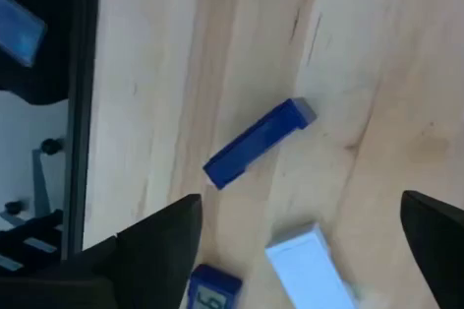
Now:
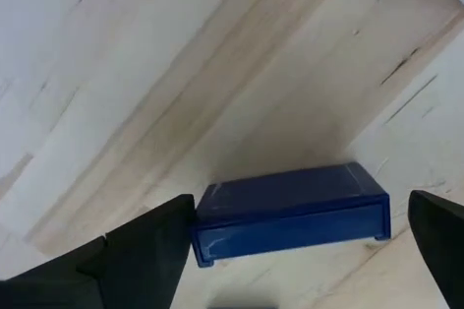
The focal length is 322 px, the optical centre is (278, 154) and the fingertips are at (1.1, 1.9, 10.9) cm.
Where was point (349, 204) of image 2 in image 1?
[275, 112]
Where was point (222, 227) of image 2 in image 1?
[217, 160]
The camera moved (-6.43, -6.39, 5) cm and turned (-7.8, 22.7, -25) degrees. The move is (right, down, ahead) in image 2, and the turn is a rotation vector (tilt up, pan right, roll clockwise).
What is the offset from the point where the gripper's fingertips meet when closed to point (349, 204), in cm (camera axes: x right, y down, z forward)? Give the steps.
In image 1: (275, 112)
Lens distortion: small
Without the rotation = (275, 112) rotated by (7.8, -22.7, 25) degrees = (173, 36)
Parallax in x = 173 − 349 = -176 px
Pixels from centre = 173 − 278 = -105 px
Depth = (focal length × move right − pixels from centre × move ahead) / parallax = (322 × (-6.43) − (-105) × 5) / (-176) = (-2070.46 − (-525)) / (-176) = -1545.46 / (-176) = 8.8 cm
Right of the camera = (x − centre x) × depth / focal length = (349 − 278) × 8.8 / 322 = 1.9 cm
Down from the camera = (y − centre y) × depth / focal length = (204 − 154) × 8.8 / 322 = 1.4 cm
From the fingertips = (right, down, depth) − fingertips = (1.9, 1.4, 8.8) − (1.1, 1.9, 10.9) = (0.8, -0.5, -2.1) cm
Between the fingers? maybe
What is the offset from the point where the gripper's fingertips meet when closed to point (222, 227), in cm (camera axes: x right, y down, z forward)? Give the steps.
In image 1: (217, 160)
Lens distortion: small
Without the rotation = (217, 160) rotated by (7.8, -22.7, 25) degrees = (83, 51)
Parallax in y = 51 − 227 = -176 px
Pixels from centre = 51 − 154 = -103 px
Depth = (focal length × move down − pixels from centre × move ahead) / parallax = (322 × (-6.39) − (-103) × 5) / (-176) = (-2057.58 − (-515)) / (-176) = -1542.58 / (-176) = 8.8 cm
Right of the camera = (x − centre x) × depth / focal length = (222 − 278) × 8.8 / 322 = -1.5 cm
Down from the camera = (y − centre y) × depth / focal length = (227 − 154) × 8.8 / 322 = 2.0 cm
From the fingertips = (right, down, depth) − fingertips = (-1.5, 2.0, 8.8) − (1.1, 1.9, 10.9) = (-2.6, 0.1, -2.1) cm
Between the fingers? maybe
